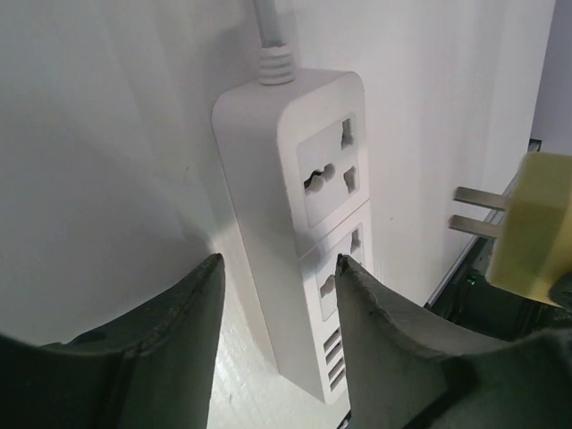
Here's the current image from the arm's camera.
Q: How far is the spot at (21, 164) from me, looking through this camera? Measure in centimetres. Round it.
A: 9 cm
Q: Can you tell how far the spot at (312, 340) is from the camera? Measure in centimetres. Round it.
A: 16 cm
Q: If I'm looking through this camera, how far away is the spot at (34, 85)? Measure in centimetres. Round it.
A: 9 cm
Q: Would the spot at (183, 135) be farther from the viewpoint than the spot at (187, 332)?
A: yes
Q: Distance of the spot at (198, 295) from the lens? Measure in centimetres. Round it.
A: 10 cm
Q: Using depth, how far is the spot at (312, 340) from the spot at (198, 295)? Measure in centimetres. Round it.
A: 8 cm
